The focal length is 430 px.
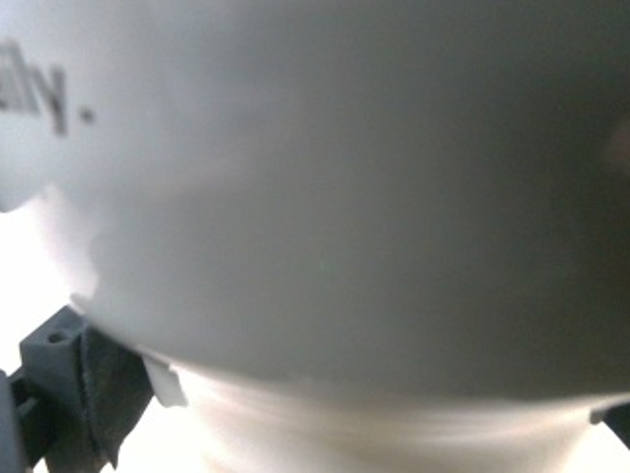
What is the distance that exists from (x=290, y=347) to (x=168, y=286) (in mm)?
18

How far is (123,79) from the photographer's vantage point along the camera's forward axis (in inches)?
1.78

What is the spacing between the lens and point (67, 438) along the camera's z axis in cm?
7.1

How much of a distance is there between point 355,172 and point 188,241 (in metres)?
0.022

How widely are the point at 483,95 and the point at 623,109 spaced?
0.56 inches

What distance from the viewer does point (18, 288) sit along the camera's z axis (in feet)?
1.089

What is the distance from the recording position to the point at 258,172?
0.045 meters

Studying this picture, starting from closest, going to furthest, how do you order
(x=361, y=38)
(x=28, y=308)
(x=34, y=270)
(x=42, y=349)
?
1. (x=361, y=38)
2. (x=42, y=349)
3. (x=28, y=308)
4. (x=34, y=270)

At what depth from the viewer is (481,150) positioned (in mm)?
42

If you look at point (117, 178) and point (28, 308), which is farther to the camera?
point (28, 308)

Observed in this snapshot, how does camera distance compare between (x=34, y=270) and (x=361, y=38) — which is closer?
(x=361, y=38)

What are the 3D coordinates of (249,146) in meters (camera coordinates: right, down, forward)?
(-0.007, -0.009, 0.044)

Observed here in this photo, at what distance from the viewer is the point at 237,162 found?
0.045m

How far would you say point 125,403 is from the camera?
0.078m

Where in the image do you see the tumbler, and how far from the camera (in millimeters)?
(347,198), 44 millimeters

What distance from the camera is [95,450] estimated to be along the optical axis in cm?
7.2

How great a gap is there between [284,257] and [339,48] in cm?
2.2

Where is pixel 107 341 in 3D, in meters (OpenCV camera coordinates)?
(-0.036, 0.018, 0.074)
